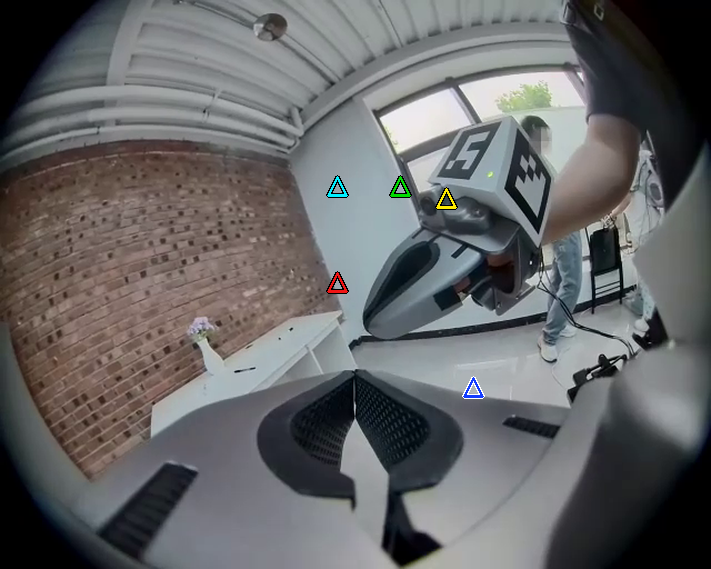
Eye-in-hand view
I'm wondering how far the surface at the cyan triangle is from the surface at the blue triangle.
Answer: Approximately 228 cm.
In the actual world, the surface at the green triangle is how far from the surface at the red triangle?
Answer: The distance is about 131 cm.
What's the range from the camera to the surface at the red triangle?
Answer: It's roughly 211 cm from the lens.
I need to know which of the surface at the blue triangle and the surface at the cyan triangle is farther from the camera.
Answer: The surface at the cyan triangle is further.
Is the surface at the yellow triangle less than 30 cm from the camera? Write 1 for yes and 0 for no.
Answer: 1
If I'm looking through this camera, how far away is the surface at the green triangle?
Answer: About 146 cm from the camera.
